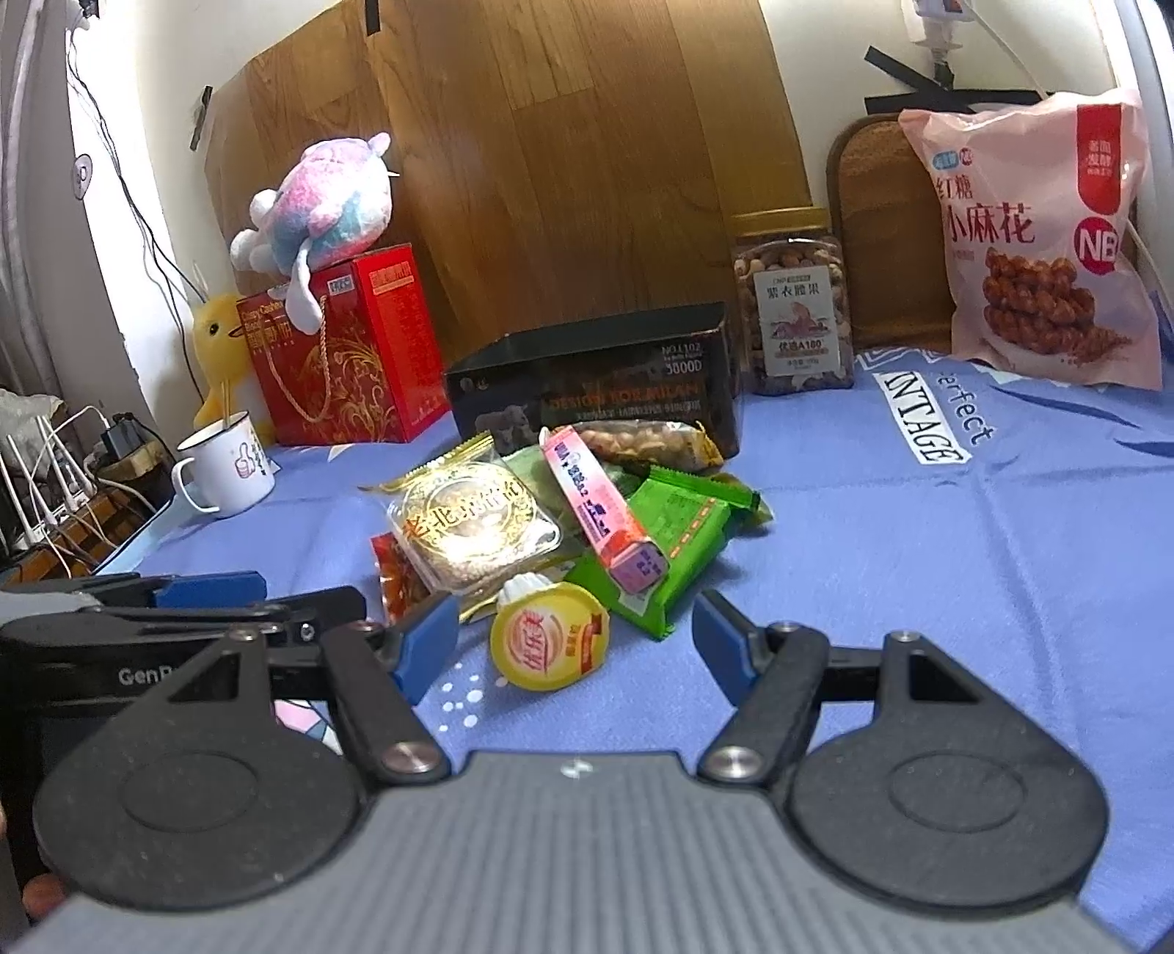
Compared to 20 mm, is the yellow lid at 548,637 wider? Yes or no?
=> yes
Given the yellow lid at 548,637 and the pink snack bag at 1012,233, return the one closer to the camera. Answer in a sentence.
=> Of the yellow lid at 548,637 and the pink snack bag at 1012,233, the lower depth value goes to the yellow lid.
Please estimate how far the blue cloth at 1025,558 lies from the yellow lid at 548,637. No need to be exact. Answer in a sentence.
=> The distance separating the blue cloth at 1025,558 and the yellow lid at 548,637 is roughly 214 mm.
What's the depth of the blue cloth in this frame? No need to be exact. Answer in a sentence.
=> The blue cloth sits 178 mm from the camera.
